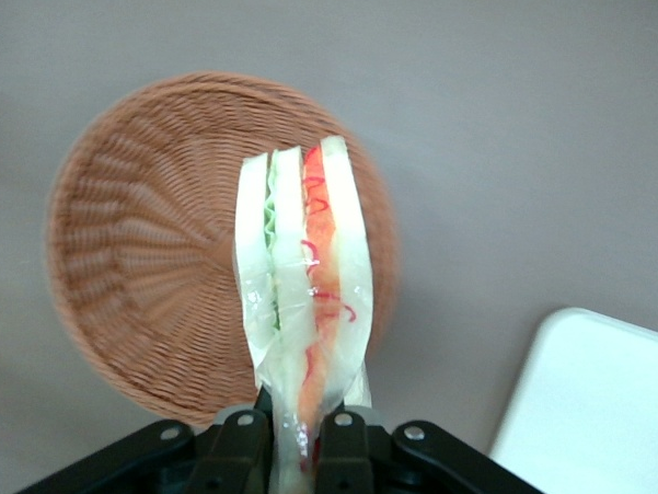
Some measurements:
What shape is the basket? Round
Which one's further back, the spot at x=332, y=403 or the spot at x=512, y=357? The spot at x=512, y=357 lies farther out.
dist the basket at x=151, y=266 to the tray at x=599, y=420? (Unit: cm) 44.7 centimetres or so.
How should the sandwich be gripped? Gently, without squashing it
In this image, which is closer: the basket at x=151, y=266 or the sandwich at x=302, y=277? The sandwich sits closer.
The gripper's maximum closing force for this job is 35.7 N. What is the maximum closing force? The maximum closing force is 35.7 N.
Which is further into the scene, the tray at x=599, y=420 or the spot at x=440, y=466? The tray at x=599, y=420, by depth.
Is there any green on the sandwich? Yes, there is a green leafy layer in it.
